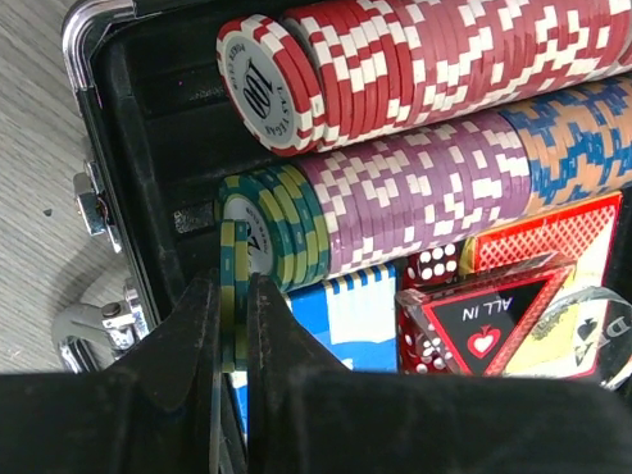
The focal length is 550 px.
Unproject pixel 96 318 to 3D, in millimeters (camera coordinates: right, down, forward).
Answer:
(-75, 28, 183)

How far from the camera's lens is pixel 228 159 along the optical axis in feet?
0.531

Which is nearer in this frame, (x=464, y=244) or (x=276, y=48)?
(x=276, y=48)

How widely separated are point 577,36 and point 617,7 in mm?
14

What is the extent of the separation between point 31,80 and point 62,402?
0.484ft

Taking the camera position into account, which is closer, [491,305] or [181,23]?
[181,23]

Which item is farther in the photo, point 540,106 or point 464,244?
point 464,244

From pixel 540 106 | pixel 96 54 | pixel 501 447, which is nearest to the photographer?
pixel 501 447

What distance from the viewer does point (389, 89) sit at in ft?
0.470

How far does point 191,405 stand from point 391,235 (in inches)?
4.11

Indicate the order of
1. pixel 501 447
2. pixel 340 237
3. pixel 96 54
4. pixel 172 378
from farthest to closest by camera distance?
pixel 340 237 → pixel 96 54 → pixel 172 378 → pixel 501 447

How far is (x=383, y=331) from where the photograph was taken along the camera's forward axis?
0.212 metres

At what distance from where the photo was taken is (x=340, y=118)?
0.466ft

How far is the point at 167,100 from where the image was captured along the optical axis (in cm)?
16.1

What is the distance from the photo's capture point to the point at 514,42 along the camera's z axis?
5.99 inches

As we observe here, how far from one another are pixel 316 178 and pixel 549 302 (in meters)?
0.123

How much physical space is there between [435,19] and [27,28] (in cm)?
11.1

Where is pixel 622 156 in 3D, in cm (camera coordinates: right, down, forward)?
(9.6, -2.6, 18.8)

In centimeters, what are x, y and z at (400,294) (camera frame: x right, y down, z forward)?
(3.0, 2.1, 20.8)

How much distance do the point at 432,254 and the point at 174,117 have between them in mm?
102

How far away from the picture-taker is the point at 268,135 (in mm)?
159

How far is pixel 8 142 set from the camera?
0.156 metres

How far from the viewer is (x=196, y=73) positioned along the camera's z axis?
161 mm
